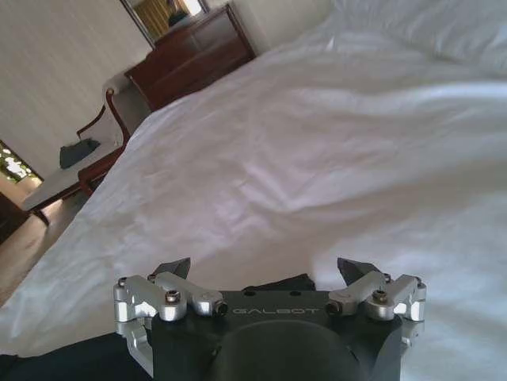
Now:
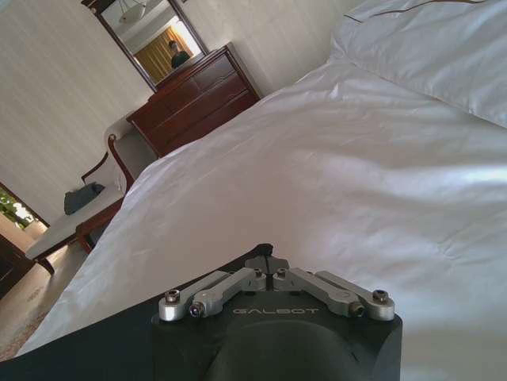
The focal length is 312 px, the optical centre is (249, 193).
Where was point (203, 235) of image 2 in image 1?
[207, 157]
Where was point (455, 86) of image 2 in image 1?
[427, 30]
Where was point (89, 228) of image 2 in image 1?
[92, 173]
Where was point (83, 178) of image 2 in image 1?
[78, 133]
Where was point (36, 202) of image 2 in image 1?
[30, 155]
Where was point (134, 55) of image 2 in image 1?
[134, 10]
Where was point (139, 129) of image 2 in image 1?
[136, 85]
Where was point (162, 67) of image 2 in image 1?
[159, 25]
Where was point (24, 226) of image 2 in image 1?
[16, 181]
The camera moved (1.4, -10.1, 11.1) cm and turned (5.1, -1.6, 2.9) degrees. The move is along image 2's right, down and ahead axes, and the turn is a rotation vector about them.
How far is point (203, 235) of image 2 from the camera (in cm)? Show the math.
Same point in image 1: (207, 157)
Lens distortion: small
Corrected for the turn = (207, 157) rotated by (-5.1, 1.6, -2.9) degrees = (215, 187)
Disparity in y = 187 - 235 = -48 px
Pixels from centre = 187 - 193 = -6 px
Depth = (focal length * move down - pixels from centre * move ahead) / disparity = (312 * (-10.1) - (-6) * 11.1) / (-48) = (-3151.2 - (-66.6)) / (-48) = -3084.6 / (-48) = 64.3 cm
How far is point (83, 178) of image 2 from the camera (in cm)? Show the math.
Same point in image 1: (78, 133)
Lens distortion: small
Corrected for the turn = (78, 133) rotated by (-5.1, 1.6, -2.9) degrees = (89, 170)
Disparity in y = 170 - 178 = -8 px, too small to triangulate
Depth ~ 367.5 cm
